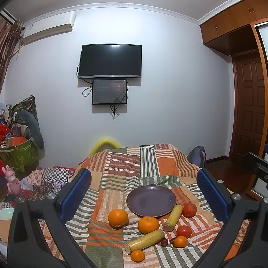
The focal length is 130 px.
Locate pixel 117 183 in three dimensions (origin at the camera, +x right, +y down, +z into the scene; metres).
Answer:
(-0.080, 0.234, 0.575)

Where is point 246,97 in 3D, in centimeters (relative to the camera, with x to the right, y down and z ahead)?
(185.0, -60.4, 141.4)

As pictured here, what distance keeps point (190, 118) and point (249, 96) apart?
117.5 centimetres

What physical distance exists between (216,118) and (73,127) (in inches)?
83.79

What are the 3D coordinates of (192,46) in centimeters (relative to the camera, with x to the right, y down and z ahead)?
(86.4, -134.7, 143.9)

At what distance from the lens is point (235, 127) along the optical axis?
1.725 metres

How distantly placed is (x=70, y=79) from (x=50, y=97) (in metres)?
0.337

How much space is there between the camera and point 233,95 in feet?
5.539

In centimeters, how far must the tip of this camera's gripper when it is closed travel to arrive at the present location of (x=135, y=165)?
60.4

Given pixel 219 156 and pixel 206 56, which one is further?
pixel 219 156

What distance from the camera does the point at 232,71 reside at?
157.3cm

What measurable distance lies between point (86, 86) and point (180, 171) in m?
1.308

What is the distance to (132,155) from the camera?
78.2cm

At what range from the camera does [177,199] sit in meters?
0.437

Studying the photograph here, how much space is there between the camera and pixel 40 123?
4.251 feet

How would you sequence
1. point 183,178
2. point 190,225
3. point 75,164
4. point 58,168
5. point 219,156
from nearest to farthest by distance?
point 190,225, point 183,178, point 58,168, point 75,164, point 219,156

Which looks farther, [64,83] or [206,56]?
[206,56]

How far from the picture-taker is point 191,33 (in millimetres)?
1383

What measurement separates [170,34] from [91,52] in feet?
3.714

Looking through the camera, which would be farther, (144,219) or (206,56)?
(206,56)

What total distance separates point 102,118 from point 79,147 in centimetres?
46.9

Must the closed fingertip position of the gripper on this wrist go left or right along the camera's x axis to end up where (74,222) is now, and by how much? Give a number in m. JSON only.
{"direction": "left", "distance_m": 0.215}

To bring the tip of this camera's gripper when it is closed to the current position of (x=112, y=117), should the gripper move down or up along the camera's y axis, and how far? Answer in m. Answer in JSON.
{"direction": "up", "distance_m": 0.228}

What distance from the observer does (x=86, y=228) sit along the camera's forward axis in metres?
0.303

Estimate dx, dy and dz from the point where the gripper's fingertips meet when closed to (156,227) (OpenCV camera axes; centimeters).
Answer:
(4.9, 23.6, 16.0)

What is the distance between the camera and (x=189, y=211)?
331 millimetres

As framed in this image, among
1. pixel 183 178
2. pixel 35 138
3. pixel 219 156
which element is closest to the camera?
pixel 183 178
